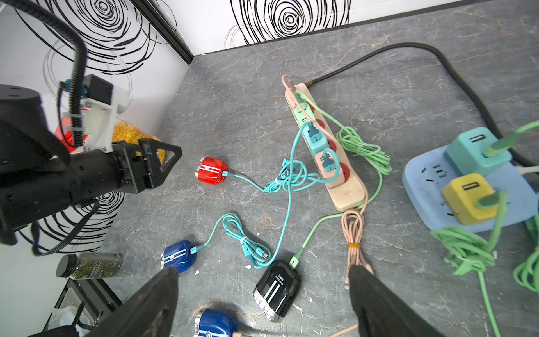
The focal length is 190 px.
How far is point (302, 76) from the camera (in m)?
0.44
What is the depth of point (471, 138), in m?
0.20
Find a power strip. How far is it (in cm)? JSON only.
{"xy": [347, 194], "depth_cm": 27.8}
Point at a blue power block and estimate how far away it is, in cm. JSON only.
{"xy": [176, 256], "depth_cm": 37.1}
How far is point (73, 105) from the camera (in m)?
0.23
